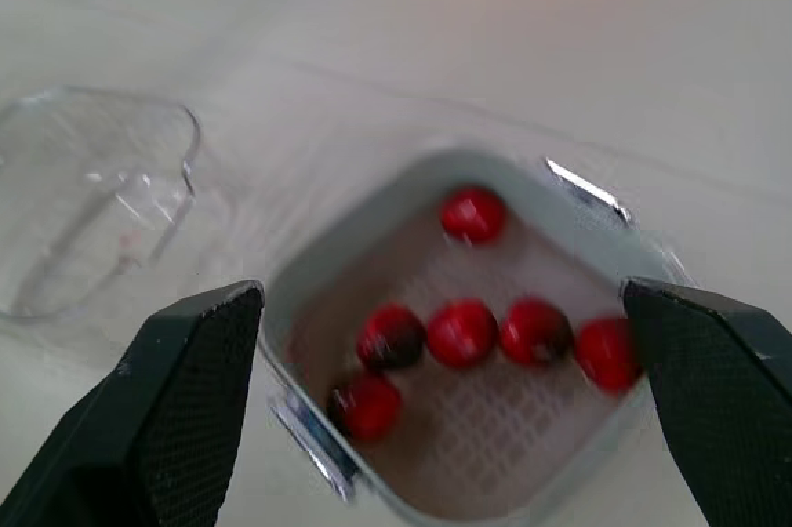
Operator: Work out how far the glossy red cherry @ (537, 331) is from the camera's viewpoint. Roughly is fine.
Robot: Looking through the camera, the glossy red cherry @ (537, 331) is about 9 inches away.
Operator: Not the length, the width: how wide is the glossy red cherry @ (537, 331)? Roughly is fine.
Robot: For the glossy red cherry @ (537, 331), the width is 1 inch.
